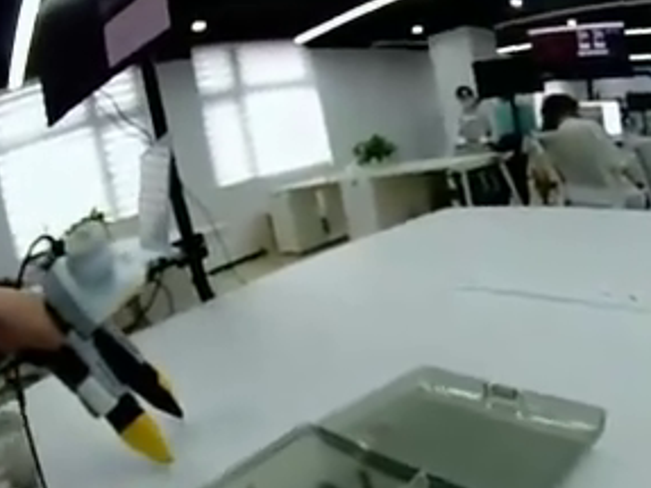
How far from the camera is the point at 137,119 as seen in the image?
4616mm

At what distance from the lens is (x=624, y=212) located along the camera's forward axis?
0.951 meters

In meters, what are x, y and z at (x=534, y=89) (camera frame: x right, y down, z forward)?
(1.527, -1.265, 3.348)

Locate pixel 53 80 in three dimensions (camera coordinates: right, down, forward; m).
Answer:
(-0.719, -0.463, 1.072)

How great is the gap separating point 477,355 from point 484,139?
3.935 m

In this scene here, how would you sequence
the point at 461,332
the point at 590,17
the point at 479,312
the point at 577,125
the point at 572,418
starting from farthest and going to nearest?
the point at 590,17 > the point at 577,125 > the point at 479,312 > the point at 461,332 > the point at 572,418

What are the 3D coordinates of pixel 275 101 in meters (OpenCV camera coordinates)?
(-0.604, -1.655, 5.368)

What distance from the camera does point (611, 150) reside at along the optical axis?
5.635 ft

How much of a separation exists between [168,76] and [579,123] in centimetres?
420.1

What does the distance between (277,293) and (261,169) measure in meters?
4.560

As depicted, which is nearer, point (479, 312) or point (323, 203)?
point (479, 312)

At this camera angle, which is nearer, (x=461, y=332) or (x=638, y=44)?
(x=461, y=332)

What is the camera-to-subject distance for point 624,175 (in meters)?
1.687

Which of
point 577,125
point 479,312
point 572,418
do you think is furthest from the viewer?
point 577,125

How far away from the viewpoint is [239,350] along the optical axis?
610mm

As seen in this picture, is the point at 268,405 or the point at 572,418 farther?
the point at 268,405

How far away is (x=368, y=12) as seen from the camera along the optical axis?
5.145m

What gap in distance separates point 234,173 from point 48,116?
4003 mm

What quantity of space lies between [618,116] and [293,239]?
3.325m

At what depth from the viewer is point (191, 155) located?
4876 mm

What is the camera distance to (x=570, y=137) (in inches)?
73.83

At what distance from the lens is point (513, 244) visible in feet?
2.707

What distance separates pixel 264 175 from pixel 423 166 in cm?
209.9
